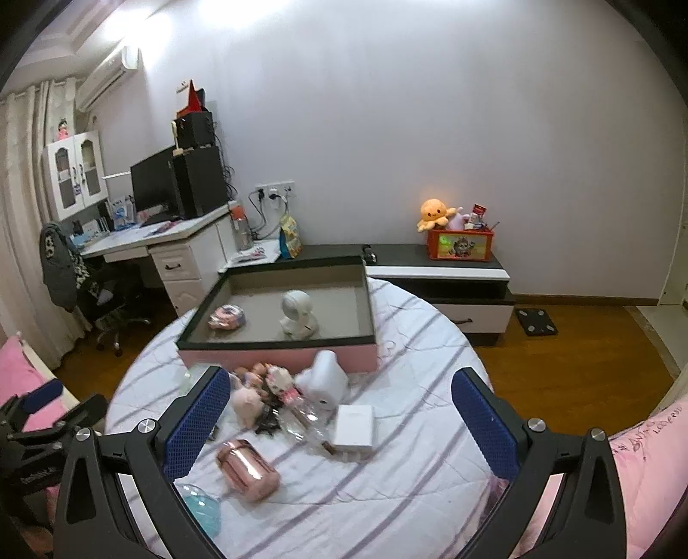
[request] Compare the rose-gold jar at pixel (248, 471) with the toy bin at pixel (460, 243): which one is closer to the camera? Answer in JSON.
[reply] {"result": "rose-gold jar"}
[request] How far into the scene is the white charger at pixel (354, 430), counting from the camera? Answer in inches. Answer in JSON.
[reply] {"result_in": 9.5}
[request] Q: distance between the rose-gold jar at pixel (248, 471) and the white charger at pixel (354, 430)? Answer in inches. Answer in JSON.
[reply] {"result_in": 4.4}
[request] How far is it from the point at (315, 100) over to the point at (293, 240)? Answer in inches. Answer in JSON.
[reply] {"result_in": 30.9}
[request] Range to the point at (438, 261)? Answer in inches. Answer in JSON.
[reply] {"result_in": 48.9}
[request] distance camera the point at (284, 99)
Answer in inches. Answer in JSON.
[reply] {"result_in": 44.1}
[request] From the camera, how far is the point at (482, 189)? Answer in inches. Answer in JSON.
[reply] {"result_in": 47.8}
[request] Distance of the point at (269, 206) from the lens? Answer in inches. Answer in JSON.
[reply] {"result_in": 57.7}
